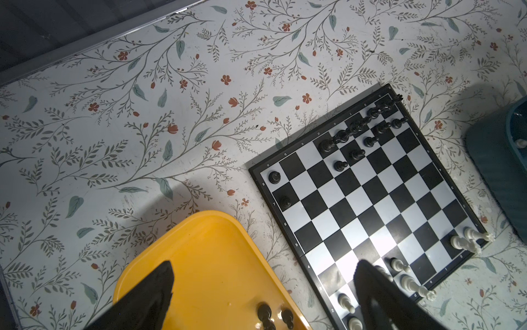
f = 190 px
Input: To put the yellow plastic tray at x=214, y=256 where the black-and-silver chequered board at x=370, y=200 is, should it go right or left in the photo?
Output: right
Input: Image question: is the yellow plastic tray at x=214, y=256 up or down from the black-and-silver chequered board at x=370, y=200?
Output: down
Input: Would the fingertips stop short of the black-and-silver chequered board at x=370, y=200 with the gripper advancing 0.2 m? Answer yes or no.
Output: No
